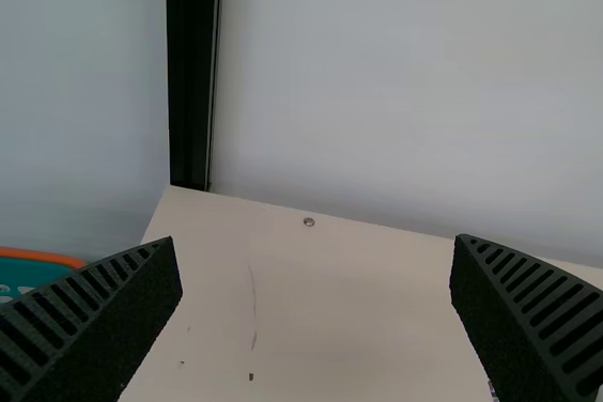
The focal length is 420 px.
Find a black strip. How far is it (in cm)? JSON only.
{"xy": [194, 14], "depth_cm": 36.8}
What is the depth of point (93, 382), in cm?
8.5
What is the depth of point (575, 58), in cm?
44.0
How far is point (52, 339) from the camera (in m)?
0.079
